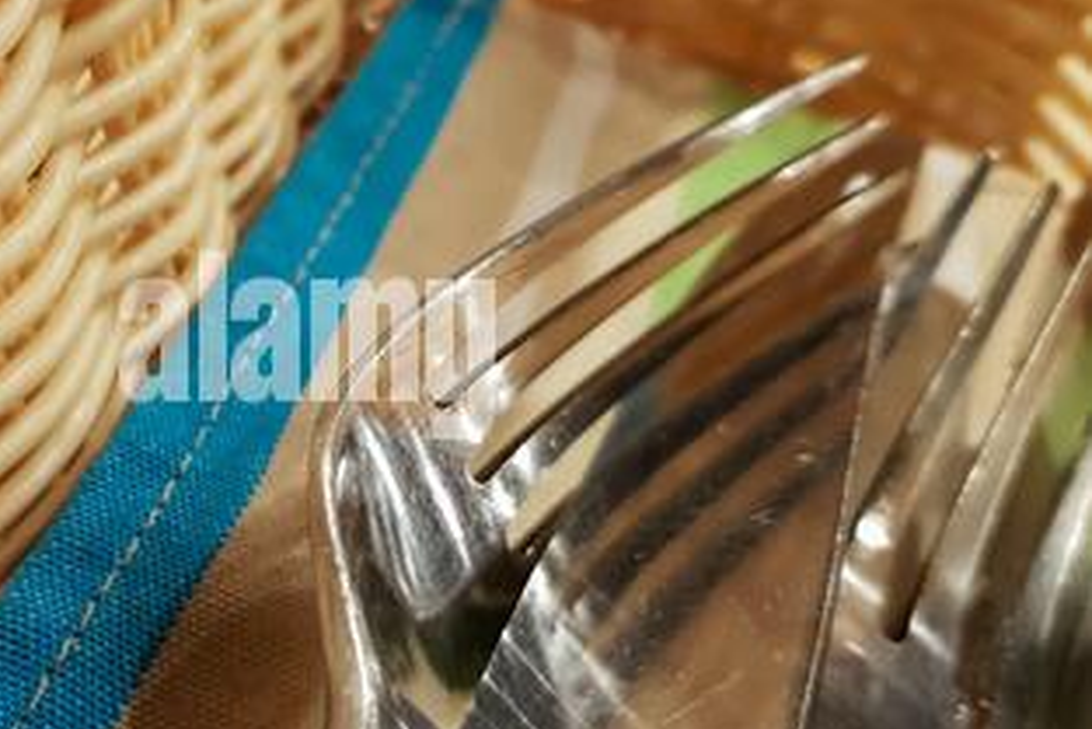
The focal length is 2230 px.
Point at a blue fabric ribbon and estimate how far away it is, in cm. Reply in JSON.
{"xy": [186, 444], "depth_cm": 20.0}
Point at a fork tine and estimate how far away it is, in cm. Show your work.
Position in the image: (936, 444)
Edge pixels: (884, 626), (1051, 186)
Span in pixels = sqrt((1051 - 884)^2 + (626 - 186)^2) = 471 px
Actual span: about 4.3 cm
Depth = focal length * actual span / span in pixels = 2230 * 4.3 / 471 = 20.4 cm
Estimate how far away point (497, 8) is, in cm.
27.1
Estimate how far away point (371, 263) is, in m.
0.231
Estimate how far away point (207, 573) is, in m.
0.192
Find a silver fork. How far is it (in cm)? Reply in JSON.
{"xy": [591, 430], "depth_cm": 20.3}
